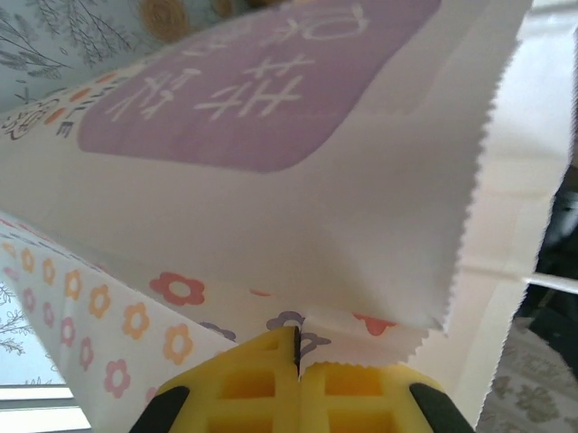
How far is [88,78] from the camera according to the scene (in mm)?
267

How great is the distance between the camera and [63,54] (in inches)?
10.03

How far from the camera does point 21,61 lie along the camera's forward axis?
9.50 inches

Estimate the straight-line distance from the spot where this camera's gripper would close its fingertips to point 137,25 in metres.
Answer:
0.294

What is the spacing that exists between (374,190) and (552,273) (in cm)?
30.2

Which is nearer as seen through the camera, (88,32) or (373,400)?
(373,400)

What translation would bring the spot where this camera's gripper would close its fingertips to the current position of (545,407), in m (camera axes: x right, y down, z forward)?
(0.481, 0.329, 0.572)

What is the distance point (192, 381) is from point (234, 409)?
12 mm

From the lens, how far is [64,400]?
296 millimetres

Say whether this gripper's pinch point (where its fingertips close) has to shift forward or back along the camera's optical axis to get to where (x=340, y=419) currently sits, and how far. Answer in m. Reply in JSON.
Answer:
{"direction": "back", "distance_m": 0.035}

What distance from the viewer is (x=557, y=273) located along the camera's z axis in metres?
0.282

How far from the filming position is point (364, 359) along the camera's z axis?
0.236ft

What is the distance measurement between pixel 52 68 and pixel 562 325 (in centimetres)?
42.6

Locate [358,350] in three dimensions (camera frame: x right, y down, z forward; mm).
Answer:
(14, 28, 73)

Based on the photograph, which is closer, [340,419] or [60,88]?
[340,419]

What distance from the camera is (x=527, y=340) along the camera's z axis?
71.6cm

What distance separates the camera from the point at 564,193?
25.6 centimetres

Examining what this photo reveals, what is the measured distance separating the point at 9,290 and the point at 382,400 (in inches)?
11.99

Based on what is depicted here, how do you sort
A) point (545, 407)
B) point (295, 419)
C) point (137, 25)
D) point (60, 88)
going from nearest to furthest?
point (295, 419)
point (60, 88)
point (137, 25)
point (545, 407)

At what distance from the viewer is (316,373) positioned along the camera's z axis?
0.068 m

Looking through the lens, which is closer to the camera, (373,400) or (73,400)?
(373,400)

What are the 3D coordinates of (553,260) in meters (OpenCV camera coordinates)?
(0.212, 0.035, 0.283)

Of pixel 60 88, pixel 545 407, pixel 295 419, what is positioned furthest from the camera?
pixel 545 407

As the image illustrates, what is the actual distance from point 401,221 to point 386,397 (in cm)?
3.1

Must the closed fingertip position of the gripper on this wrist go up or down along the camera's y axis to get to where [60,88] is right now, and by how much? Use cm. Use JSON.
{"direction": "up", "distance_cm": 12.9}

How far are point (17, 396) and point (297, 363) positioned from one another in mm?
320

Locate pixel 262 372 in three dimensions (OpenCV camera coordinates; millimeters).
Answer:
(-6, 32, 71)
